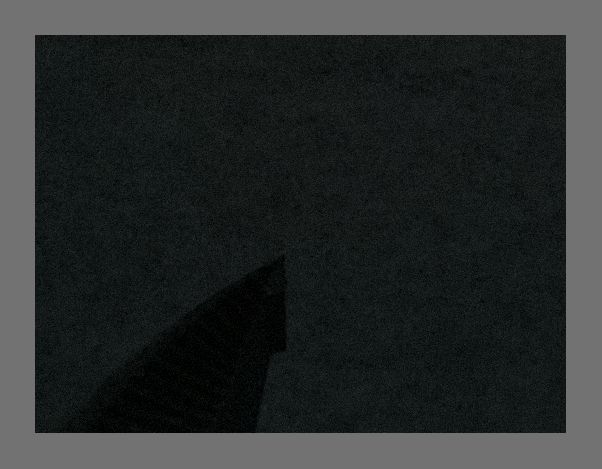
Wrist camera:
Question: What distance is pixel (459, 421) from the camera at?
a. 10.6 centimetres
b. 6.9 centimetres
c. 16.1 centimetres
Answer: c. 16.1 centimetres

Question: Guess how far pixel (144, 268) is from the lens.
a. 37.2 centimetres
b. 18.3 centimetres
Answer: b. 18.3 centimetres

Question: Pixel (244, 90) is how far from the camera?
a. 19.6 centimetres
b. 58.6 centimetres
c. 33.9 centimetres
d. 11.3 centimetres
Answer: a. 19.6 centimetres

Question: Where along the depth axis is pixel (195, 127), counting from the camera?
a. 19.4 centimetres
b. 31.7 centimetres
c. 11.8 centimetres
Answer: a. 19.4 centimetres

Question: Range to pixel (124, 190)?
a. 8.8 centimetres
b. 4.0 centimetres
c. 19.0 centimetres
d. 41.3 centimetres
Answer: c. 19.0 centimetres

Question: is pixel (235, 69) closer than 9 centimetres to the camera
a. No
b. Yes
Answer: a. No

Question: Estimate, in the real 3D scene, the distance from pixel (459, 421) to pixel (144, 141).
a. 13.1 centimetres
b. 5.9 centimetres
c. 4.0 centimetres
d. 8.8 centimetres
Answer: a. 13.1 centimetres

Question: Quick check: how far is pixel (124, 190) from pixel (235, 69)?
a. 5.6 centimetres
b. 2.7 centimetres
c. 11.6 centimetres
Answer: a. 5.6 centimetres

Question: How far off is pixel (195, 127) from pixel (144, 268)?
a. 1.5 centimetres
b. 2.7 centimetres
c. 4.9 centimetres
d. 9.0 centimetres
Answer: c. 4.9 centimetres

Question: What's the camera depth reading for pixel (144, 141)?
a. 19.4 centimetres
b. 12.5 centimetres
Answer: a. 19.4 centimetres

